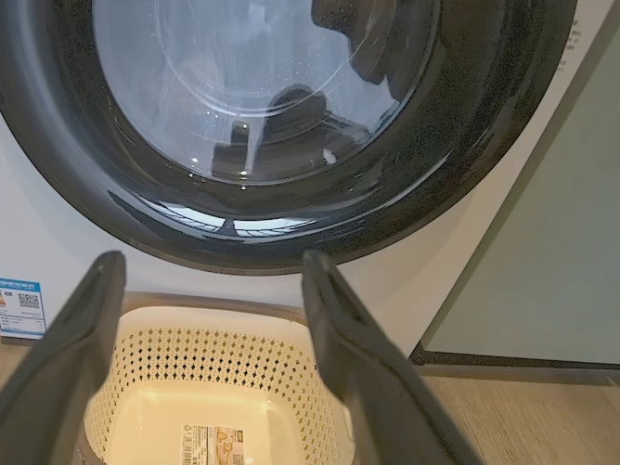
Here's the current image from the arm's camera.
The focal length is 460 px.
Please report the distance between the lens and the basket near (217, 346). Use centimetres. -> 60.3 cm
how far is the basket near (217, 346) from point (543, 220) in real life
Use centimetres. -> 41.6 cm
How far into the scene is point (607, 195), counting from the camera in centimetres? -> 55.1 cm
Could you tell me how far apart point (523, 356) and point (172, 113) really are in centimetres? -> 61.4 cm
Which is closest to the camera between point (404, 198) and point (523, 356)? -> point (404, 198)
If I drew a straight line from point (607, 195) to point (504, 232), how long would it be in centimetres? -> 11.0 cm
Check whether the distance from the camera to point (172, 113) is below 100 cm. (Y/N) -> Y
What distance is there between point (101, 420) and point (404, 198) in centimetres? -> 41.1 cm
